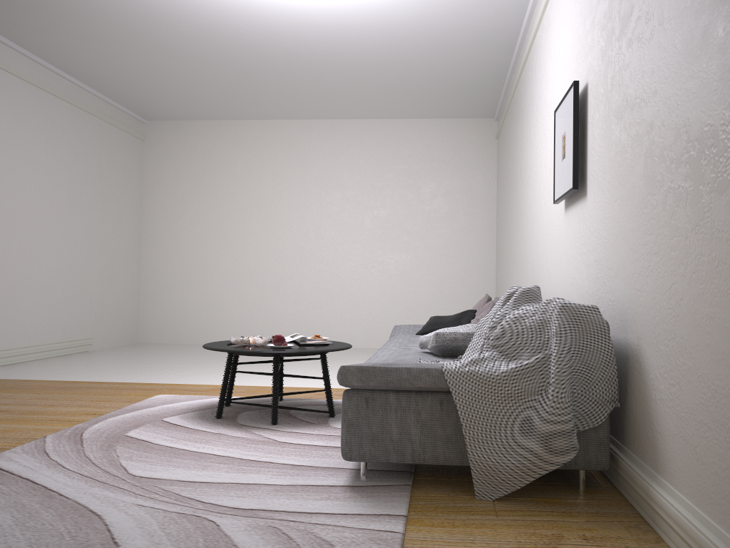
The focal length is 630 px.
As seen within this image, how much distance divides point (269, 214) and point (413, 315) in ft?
8.19

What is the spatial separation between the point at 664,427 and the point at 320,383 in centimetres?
369

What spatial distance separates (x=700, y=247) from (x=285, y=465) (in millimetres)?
1924

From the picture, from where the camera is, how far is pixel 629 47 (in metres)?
2.56

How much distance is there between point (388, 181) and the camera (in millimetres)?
8843

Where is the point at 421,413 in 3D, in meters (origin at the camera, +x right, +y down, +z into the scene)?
(0.13, 0.56, 2.54)

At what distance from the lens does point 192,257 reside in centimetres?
904

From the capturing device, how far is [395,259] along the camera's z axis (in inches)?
347

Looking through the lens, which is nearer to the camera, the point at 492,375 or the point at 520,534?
the point at 520,534

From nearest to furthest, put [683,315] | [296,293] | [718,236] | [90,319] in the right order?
[718,236] → [683,315] → [90,319] → [296,293]

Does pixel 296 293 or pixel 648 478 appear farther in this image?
pixel 296 293

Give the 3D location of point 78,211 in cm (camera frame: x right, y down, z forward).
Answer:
(-372, -75, 752)

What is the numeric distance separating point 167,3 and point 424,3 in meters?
2.18

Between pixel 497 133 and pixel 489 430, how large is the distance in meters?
6.60

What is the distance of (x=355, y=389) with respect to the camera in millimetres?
2579

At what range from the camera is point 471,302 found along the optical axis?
28.6 ft

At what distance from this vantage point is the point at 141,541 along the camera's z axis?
195 cm

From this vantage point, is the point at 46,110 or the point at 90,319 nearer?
the point at 46,110

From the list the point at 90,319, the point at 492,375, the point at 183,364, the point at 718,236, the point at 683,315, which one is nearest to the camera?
the point at 718,236

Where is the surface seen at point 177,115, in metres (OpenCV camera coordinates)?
(-2.97, -2.23, 8.84)

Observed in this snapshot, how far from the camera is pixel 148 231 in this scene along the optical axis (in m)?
9.10

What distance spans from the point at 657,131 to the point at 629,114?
1.20 feet

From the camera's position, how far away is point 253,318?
895cm
